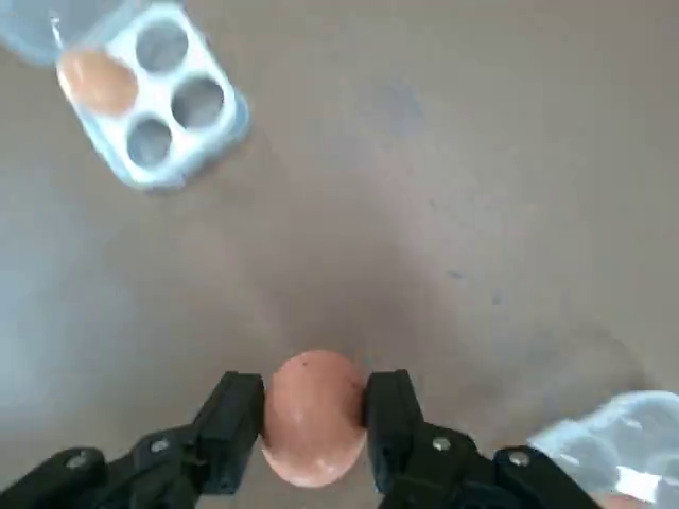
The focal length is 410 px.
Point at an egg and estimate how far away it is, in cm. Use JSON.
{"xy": [314, 432], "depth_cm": 12.0}
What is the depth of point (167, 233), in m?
0.32
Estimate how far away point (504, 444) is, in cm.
29.8
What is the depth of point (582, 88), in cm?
27.2
